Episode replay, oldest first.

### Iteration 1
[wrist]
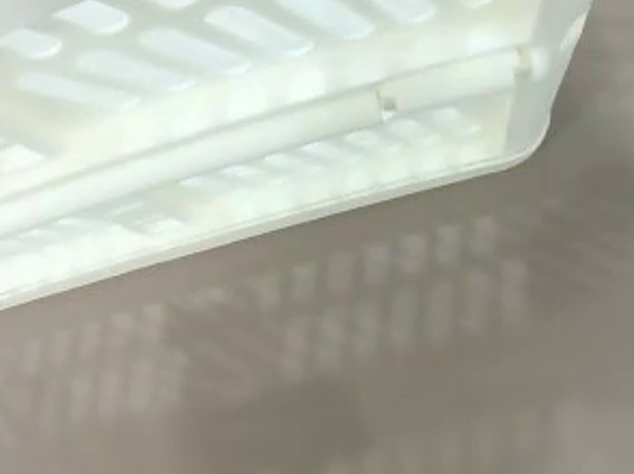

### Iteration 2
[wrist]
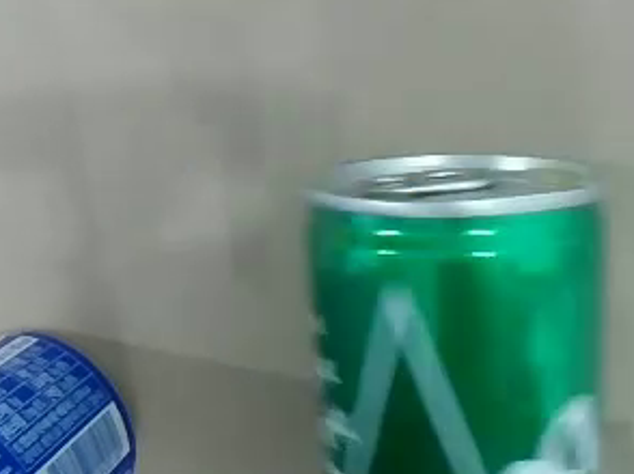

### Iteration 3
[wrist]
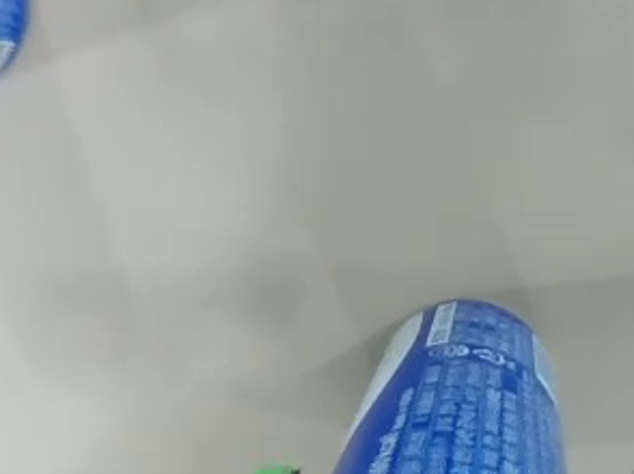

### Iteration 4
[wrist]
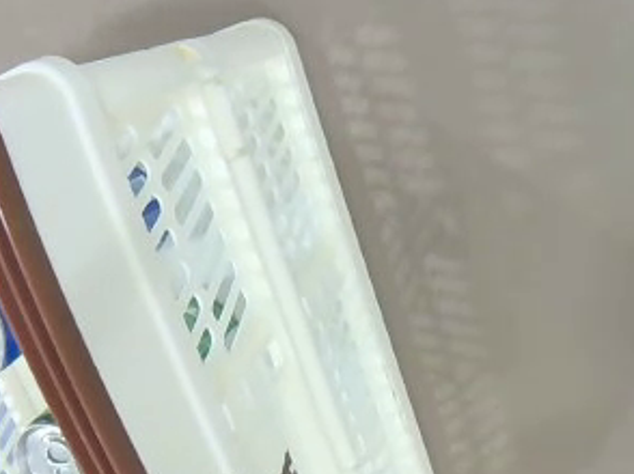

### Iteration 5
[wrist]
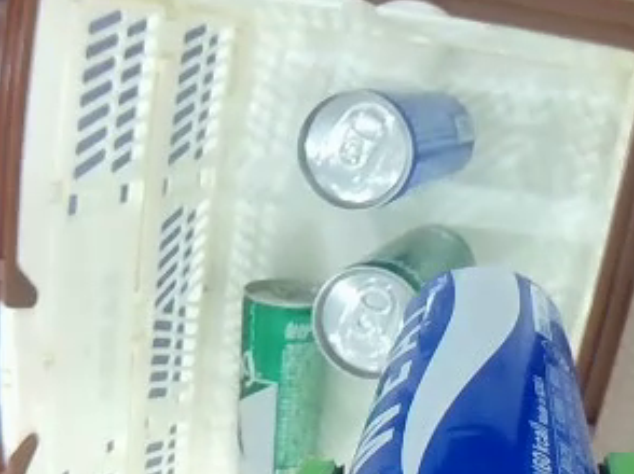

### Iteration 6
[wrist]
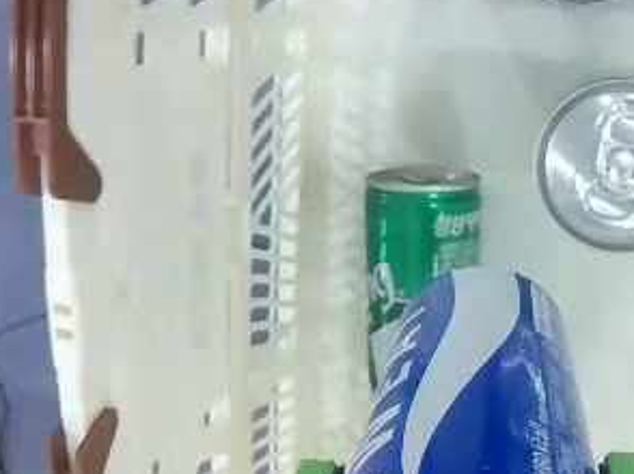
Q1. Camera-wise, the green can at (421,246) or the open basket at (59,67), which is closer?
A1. the open basket

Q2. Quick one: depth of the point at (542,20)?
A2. 13.0 inches

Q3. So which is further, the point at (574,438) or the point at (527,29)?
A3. the point at (527,29)

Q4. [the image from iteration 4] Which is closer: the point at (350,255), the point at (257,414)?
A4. the point at (257,414)

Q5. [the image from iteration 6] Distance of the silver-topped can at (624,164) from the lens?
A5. 8.4 inches

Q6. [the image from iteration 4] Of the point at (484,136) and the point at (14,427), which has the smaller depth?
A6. the point at (484,136)

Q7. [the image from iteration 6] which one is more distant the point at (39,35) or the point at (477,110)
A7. the point at (477,110)

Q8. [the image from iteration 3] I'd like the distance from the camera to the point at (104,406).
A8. 10.3 inches

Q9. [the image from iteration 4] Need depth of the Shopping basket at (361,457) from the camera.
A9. 12.6 inches

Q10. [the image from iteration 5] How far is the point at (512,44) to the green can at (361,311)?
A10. 7.2 inches

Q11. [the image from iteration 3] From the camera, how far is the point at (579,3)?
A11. 8.0 inches

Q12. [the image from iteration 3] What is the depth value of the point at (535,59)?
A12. 8.2 inches

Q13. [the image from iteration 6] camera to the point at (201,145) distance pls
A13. 10.8 inches

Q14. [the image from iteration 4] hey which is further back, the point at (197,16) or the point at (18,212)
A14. the point at (197,16)

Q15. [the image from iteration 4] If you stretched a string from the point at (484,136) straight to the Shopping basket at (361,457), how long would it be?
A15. 5.8 inches

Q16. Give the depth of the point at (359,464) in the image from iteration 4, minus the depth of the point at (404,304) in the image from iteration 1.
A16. 3.5 inches

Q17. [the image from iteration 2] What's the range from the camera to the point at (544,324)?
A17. 4.0 inches

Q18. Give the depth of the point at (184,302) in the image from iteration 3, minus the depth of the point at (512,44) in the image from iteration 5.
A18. -6.6 inches

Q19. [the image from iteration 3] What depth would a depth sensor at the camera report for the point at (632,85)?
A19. 8.0 inches

